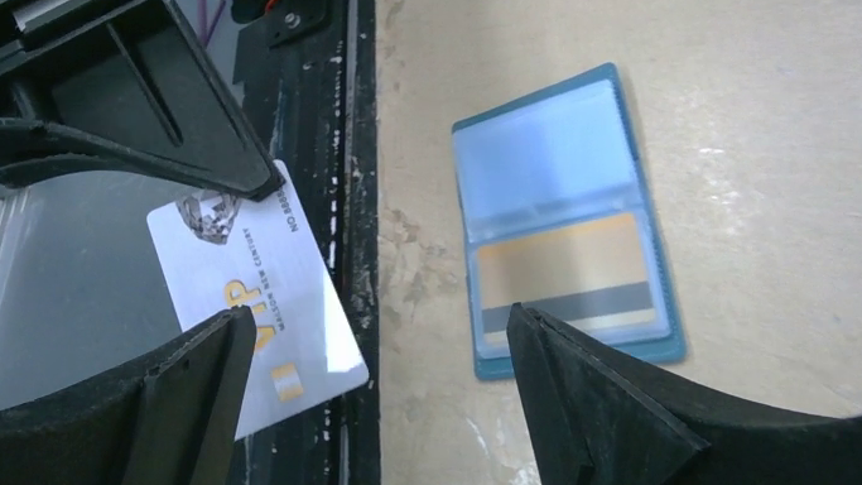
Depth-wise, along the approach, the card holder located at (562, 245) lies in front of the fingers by 11.0 centimetres.
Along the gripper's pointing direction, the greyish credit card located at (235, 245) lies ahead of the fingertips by 4.9 centimetres.
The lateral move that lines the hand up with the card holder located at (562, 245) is 9.4 centimetres to the right.
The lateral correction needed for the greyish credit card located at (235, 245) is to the left.
